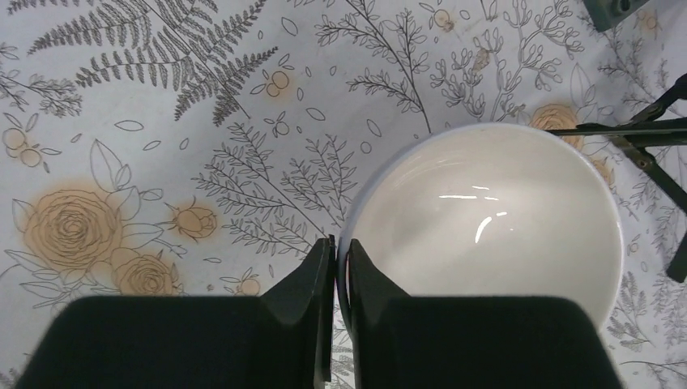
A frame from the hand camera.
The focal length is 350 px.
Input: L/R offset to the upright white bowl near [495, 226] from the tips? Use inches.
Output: right 3.0 in
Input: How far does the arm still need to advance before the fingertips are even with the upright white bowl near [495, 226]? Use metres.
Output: 0.019 m
